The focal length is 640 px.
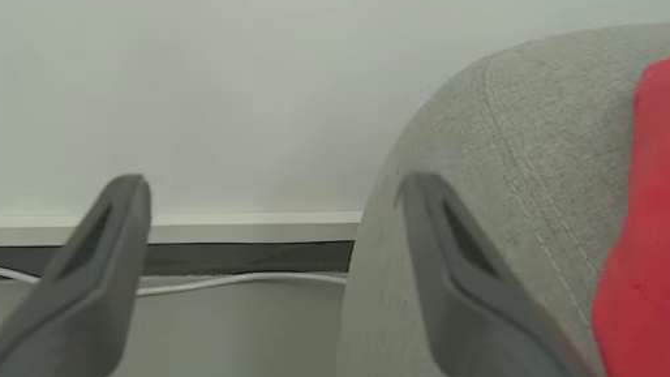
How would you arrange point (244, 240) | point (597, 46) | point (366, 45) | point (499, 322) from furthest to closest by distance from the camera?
point (244, 240) → point (366, 45) → point (597, 46) → point (499, 322)

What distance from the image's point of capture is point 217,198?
50.1 centimetres

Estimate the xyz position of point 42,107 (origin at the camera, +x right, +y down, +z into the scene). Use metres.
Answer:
(-0.204, -0.056, 0.428)

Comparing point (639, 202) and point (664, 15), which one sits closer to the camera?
point (639, 202)

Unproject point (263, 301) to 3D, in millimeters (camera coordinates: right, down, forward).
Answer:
(-57, 89, 515)

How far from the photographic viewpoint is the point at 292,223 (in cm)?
50.8

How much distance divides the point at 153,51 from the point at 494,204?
274 mm

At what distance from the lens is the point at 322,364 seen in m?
0.481

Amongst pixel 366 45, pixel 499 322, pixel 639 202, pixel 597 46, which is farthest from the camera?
pixel 366 45

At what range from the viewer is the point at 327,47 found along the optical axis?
0.428m

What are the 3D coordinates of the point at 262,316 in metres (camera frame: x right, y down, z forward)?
(-0.057, 0.099, 0.506)

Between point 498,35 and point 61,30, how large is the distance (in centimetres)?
28.7

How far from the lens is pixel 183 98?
0.439m

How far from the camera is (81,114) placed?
1.429 ft

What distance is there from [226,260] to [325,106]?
157 mm

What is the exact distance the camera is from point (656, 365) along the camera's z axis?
135 mm

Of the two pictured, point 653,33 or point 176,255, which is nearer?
point 653,33

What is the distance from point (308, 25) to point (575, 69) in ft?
0.677

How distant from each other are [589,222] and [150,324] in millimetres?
378

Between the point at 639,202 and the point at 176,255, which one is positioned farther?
the point at 176,255

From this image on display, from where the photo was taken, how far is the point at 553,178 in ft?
0.692

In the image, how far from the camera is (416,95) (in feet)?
1.515

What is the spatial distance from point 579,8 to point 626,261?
0.329 metres
